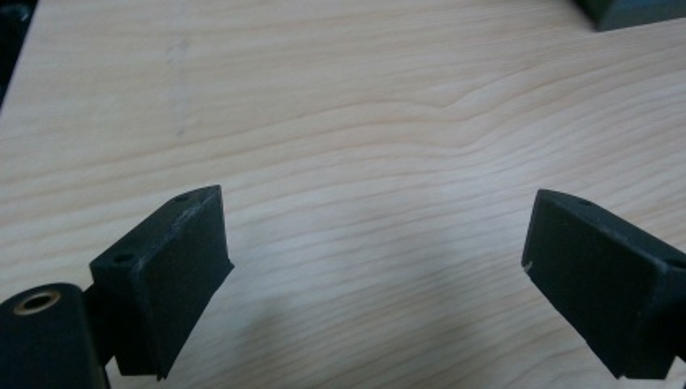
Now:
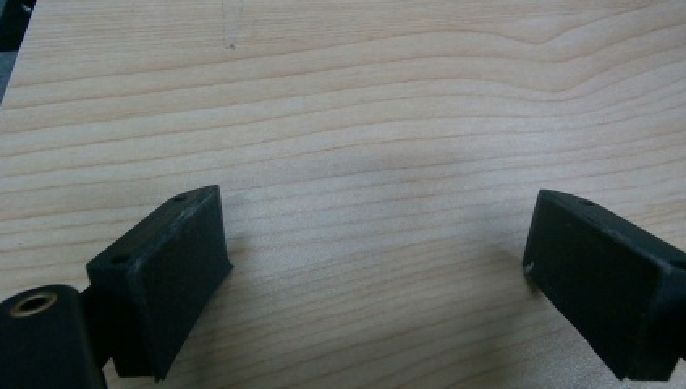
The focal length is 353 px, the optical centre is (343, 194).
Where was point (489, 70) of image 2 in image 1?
[404, 133]
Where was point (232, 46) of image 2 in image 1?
[180, 133]
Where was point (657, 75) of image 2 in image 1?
[542, 124]
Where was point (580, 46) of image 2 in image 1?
[479, 105]
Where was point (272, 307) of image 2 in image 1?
[220, 368]
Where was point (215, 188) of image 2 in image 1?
on the gripper
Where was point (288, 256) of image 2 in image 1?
[234, 320]
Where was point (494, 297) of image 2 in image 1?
[415, 336]
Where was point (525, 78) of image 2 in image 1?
[434, 137]
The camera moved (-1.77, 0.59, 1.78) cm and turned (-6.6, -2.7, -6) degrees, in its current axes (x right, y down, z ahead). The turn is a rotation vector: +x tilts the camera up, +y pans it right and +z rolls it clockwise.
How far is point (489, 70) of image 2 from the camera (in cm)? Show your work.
Match in image 1: (404, 133)
Lens distortion: small
Corrected for the turn = (404, 133) rotated by (6.6, 2.7, 6) degrees = (432, 97)
Parallax in x = 432 - 489 = -57 px
Pixels from centre = 432 - 343 = 89 px
Depth = (focal length * move right - pixels from centre * move ahead) / parallax = (353 * (-1.77) - 89 * 1.78) / (-57) = (-624.81 - 158.42) / (-57) = -783.23 / (-57) = 13.7 cm
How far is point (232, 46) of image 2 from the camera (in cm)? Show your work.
Match in image 1: (180, 133)
Lens distortion: small
Corrected for the turn = (180, 133) rotated by (6.6, 2.7, 6) degrees = (205, 76)
Parallax in y = 76 - 46 = 30 px
Pixels from centre = 76 - 194 = -118 px
Depth = (focal length * move down - pixels from centre * move ahead) / parallax = (353 * 0.59 - (-118) * 1.78) / 30 = (208.27 - (-210.04)) / 30 = 418.31 / 30 = 13.9 cm
